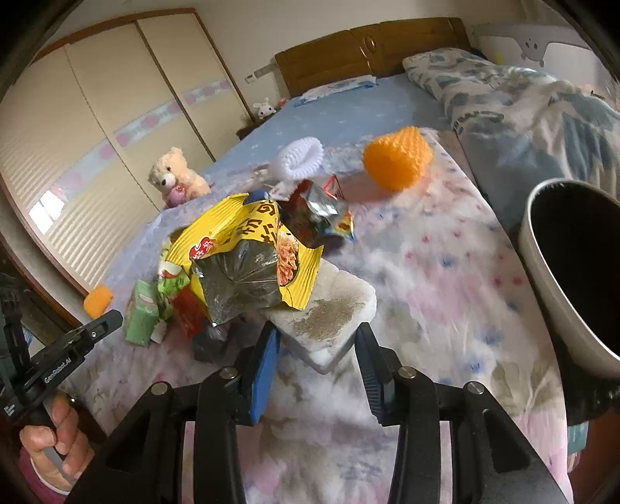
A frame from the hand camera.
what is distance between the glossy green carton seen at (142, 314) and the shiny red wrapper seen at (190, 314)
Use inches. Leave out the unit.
4.2
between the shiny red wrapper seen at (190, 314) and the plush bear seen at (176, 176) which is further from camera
plush bear
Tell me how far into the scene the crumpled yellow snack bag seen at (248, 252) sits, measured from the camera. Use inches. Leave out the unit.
3.9
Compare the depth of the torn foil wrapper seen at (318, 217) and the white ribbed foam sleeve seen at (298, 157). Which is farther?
white ribbed foam sleeve
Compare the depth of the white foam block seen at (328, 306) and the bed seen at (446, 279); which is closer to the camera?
white foam block
